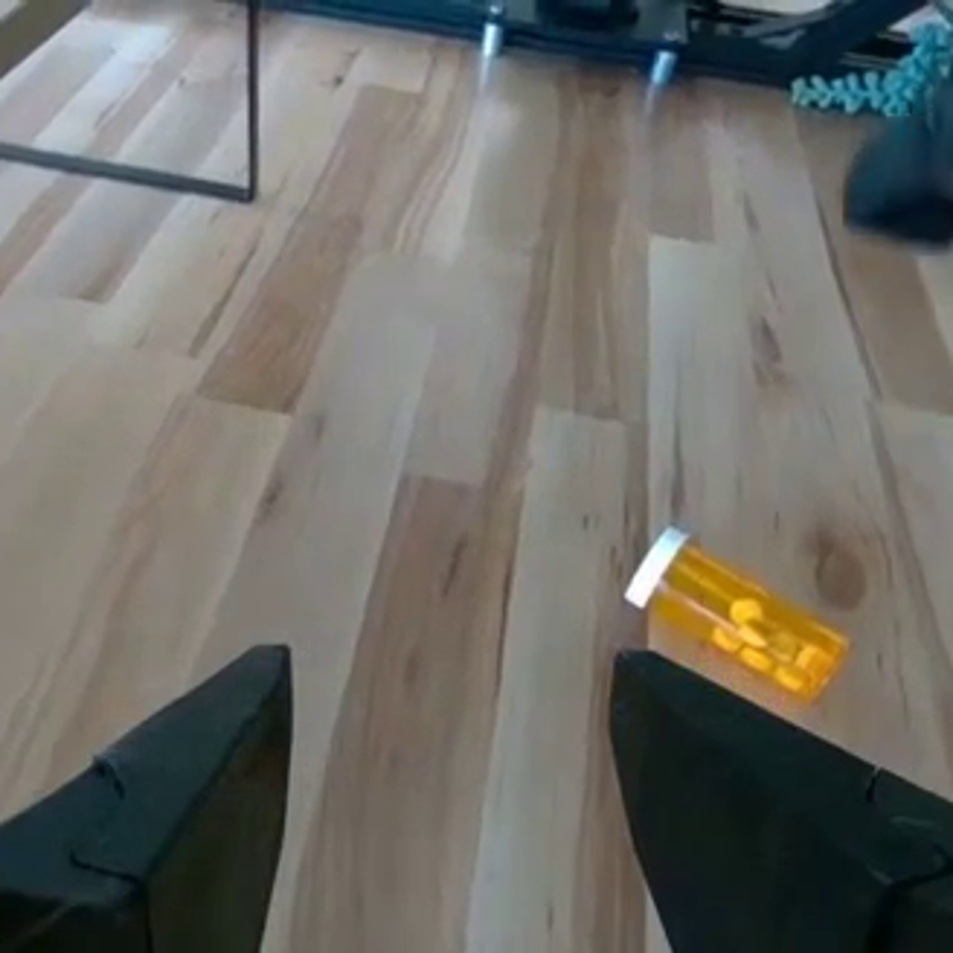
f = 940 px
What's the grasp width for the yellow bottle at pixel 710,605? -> Best guess: 2.4 cm.
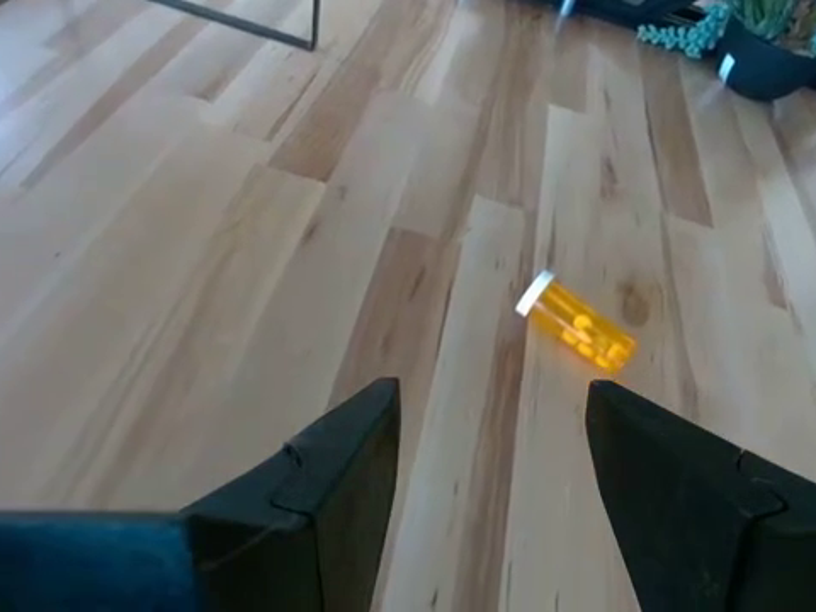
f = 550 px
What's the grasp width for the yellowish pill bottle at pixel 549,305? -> Best guess: 2.3 cm.
